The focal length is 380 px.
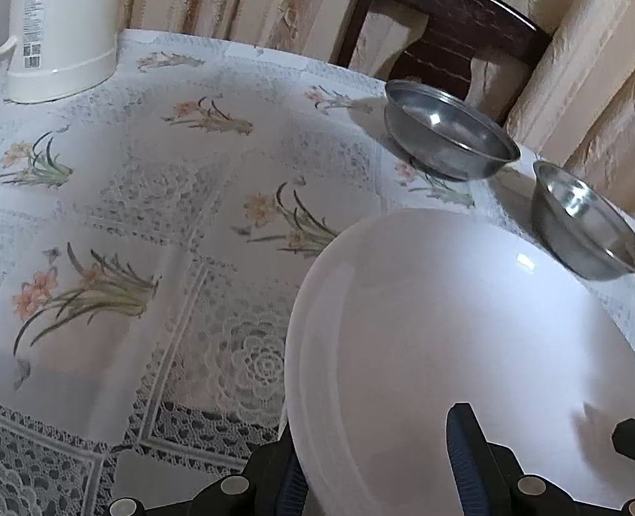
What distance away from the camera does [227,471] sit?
12.6 cm

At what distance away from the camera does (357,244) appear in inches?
5.98

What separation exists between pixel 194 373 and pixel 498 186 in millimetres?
352

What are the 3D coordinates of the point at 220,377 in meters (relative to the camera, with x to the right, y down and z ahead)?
(-0.042, 0.049, 0.153)

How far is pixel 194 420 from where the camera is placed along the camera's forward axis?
13.7 cm

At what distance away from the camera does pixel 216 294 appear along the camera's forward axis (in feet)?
0.601

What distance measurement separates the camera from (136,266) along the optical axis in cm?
18.2

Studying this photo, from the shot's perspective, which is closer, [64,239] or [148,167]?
[64,239]

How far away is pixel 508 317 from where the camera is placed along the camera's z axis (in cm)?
18.5

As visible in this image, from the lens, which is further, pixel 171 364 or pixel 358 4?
pixel 358 4

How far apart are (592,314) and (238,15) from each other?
2.372ft

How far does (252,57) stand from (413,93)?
0.648 feet

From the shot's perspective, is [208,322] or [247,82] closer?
[208,322]

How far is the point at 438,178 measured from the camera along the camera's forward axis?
0.339 meters

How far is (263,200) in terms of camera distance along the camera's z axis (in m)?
0.243

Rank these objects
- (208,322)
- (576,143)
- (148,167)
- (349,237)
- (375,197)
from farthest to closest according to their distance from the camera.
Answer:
(576,143)
(375,197)
(148,167)
(208,322)
(349,237)

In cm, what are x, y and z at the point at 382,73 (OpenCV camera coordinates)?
(11.8, -38.7, 72.6)

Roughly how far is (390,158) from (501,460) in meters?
0.297

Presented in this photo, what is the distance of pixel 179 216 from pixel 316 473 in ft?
0.562

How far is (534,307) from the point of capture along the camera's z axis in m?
0.189

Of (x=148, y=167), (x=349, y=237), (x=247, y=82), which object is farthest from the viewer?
(x=247, y=82)

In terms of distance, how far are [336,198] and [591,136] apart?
2.314 feet

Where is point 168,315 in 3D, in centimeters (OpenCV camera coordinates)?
(-7.0, 2.4, 16.7)
